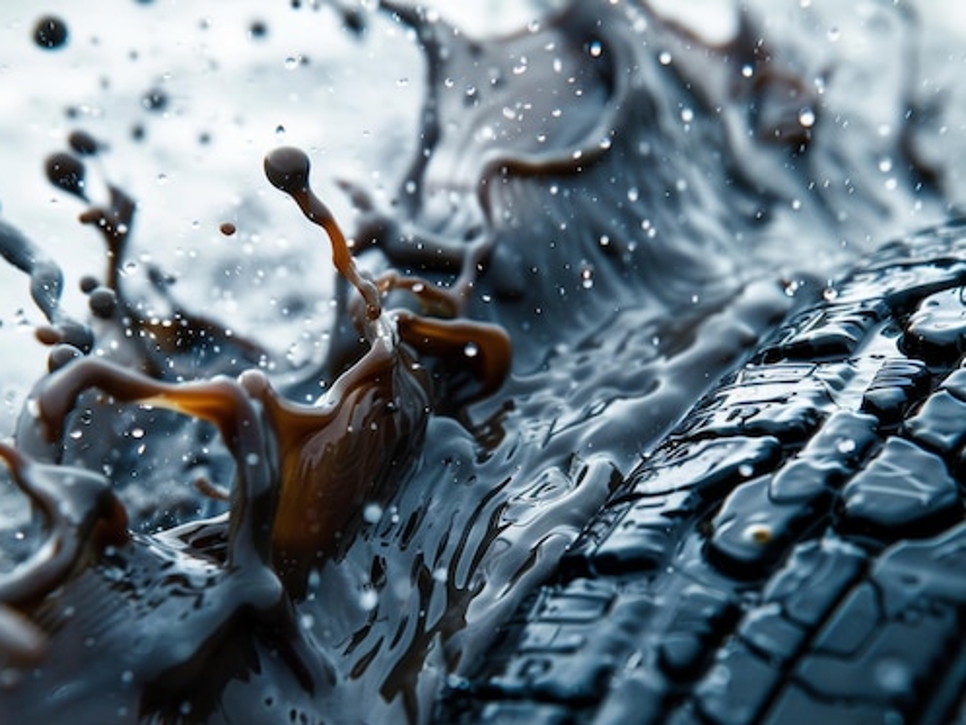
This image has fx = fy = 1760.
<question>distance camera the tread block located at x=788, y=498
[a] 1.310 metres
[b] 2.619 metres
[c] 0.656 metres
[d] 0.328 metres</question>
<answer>d</answer>
